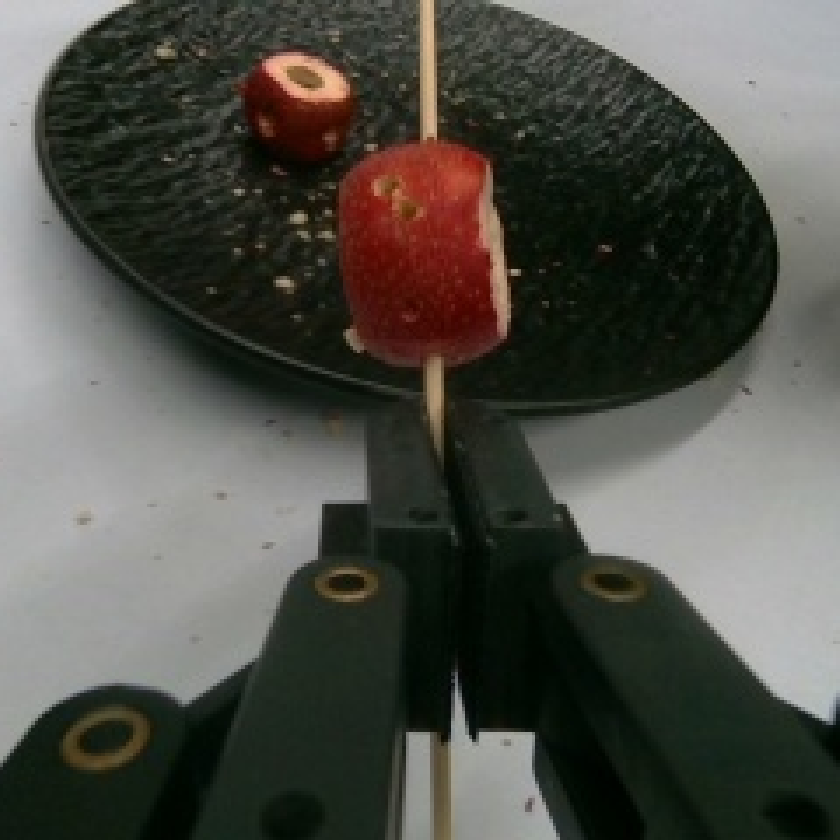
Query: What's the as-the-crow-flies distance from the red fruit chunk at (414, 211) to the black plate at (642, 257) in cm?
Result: 15.6
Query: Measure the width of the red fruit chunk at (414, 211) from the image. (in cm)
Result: 1.9
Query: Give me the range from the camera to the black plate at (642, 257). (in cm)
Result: 21.5
